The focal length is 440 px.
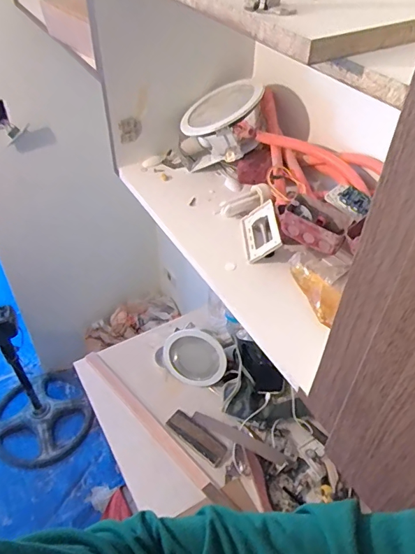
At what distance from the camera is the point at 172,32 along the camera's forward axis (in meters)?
0.856

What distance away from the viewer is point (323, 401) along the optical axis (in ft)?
1.776

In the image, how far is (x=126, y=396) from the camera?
1240 millimetres

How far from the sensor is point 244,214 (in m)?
0.836

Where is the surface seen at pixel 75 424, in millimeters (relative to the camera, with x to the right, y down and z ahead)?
(-632, 702, 2110)

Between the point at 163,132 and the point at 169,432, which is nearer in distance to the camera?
the point at 163,132

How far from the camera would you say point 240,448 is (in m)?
1.112

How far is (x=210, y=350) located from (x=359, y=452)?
79.0 centimetres

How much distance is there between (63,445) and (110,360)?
0.961 meters

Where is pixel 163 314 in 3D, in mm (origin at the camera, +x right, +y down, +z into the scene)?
(-219, 185, 2184)

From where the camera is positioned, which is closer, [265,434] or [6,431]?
[265,434]

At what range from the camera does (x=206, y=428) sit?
1174mm

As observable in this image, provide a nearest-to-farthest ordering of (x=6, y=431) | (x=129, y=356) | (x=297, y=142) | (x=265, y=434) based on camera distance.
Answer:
(x=297, y=142), (x=265, y=434), (x=129, y=356), (x=6, y=431)

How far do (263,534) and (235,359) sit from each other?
913 mm

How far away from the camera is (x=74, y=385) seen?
2206mm

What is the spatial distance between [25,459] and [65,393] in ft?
1.105

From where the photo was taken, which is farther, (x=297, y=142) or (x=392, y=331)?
(x=297, y=142)

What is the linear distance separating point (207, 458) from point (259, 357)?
0.989 ft

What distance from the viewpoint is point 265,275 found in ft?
2.444

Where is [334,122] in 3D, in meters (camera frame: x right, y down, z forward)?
(0.307, -0.373, 1.070)

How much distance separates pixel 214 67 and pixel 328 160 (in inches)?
12.28

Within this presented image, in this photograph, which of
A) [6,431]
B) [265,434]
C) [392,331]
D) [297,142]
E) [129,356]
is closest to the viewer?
[392,331]

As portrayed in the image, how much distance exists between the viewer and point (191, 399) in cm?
122.9
